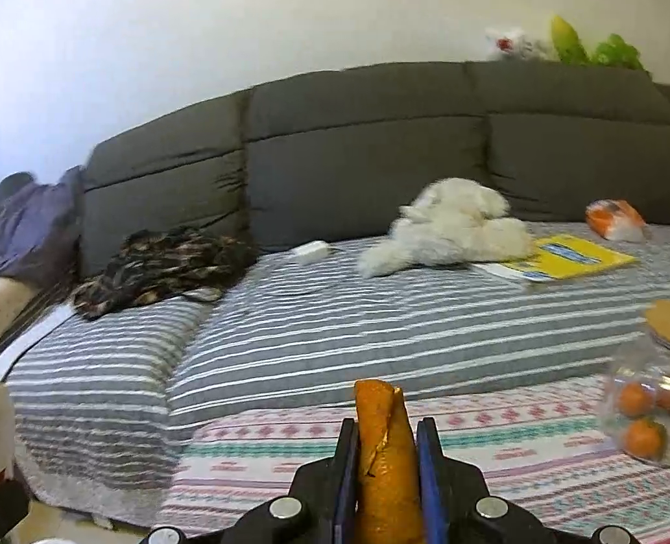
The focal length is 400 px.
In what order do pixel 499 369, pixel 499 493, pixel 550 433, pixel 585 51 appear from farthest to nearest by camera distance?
pixel 585 51
pixel 499 369
pixel 550 433
pixel 499 493

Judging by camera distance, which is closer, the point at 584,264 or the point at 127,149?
the point at 584,264

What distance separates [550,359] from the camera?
0.402 metres

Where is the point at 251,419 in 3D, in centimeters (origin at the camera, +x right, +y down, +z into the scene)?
(-9.8, 16.3, 42.6)

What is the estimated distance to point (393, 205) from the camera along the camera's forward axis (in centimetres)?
87.8

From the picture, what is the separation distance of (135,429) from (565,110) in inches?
44.39

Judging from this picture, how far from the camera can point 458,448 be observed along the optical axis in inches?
13.44

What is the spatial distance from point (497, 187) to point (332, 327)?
0.593 meters

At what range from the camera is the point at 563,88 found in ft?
2.806

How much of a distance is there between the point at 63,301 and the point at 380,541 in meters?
1.082

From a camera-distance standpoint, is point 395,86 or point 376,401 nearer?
point 376,401

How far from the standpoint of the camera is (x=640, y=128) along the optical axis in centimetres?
78.5

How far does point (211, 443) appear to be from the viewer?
407 millimetres

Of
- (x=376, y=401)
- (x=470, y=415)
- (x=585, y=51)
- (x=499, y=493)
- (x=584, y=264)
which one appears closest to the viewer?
(x=376, y=401)

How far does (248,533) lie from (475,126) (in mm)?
976

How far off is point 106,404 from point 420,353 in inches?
17.89

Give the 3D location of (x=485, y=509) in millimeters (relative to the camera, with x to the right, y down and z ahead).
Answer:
(30, 47, 66)

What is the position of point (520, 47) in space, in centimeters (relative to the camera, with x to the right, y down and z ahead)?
(49.0, -66.8, 92.5)

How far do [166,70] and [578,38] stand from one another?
126.4 centimetres

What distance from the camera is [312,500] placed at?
78 mm

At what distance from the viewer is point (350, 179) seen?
0.902 meters

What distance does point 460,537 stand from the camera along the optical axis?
2.45 inches

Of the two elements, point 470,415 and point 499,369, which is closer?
point 470,415
